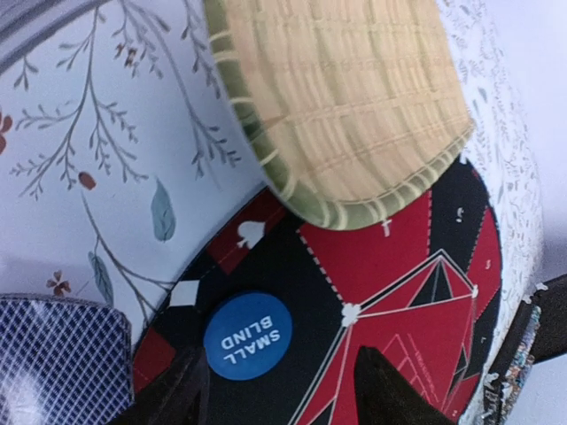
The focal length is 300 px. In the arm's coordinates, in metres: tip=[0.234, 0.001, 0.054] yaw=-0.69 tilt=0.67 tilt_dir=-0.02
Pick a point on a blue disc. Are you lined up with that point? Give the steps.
Blue disc: pixel (249, 331)
Where the gripper would land, going straight down: (230, 316)
Error right in the picture ≈ 0.009 m
Error up in the picture ≈ -0.009 m
Picture right, in the arm's axes = (cos(yaw), sin(yaw)) = (cos(-0.69), sin(-0.69)) = (0.771, -0.637)
Picture up, in the arm's axes = (-sin(yaw), cos(yaw)) = (0.637, 0.771)
Move = error right × picture right + error up × picture up = 0.009 × (0.771, -0.637) + (-0.009) × (0.637, 0.771) = (0.001, -0.013) m
New position = tip + move = (0.234, 0.001) + (0.001, -0.013) = (0.235, -0.012) m
Distance to move = √(0.001² + (-0.013)²) = 0.013 m
Lined up (within 0.02 m)? 0.013 < 0.02, so yes
